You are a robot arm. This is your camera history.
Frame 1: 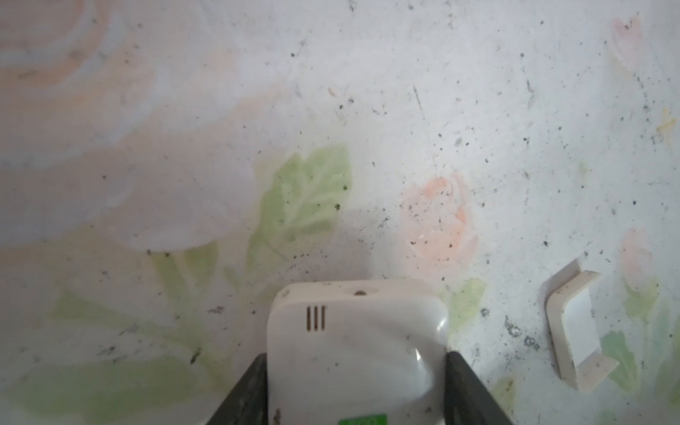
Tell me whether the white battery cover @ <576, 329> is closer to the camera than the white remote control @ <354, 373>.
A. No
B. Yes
A

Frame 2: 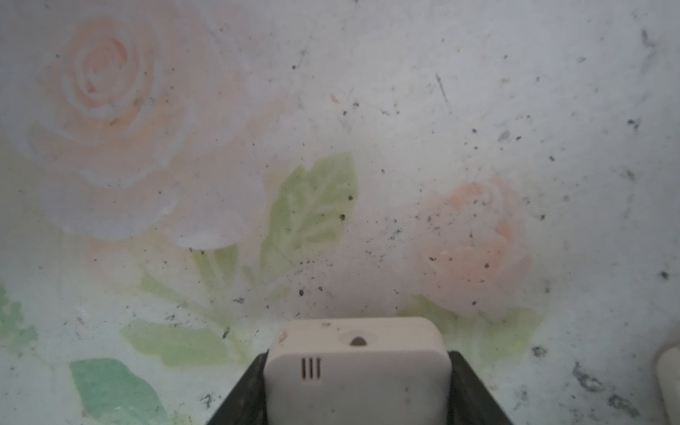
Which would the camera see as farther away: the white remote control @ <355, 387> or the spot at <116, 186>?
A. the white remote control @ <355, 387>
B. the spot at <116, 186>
B

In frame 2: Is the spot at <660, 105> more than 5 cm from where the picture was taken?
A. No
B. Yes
B

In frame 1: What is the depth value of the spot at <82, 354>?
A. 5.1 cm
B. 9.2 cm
B

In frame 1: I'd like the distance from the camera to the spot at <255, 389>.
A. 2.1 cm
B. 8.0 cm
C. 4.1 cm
B

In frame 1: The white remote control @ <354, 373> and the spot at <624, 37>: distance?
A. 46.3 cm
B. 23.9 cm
B

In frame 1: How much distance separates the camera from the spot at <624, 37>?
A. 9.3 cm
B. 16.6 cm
B

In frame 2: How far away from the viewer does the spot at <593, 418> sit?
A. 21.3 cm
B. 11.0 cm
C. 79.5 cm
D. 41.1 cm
B

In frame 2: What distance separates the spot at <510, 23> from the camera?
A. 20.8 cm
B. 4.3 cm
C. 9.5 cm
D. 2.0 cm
C

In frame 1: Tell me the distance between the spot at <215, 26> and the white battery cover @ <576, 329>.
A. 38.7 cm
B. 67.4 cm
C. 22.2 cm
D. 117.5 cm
C

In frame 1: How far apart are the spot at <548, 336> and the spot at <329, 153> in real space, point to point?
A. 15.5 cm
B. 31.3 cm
A

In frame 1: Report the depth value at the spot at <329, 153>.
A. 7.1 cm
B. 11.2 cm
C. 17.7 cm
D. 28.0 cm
B

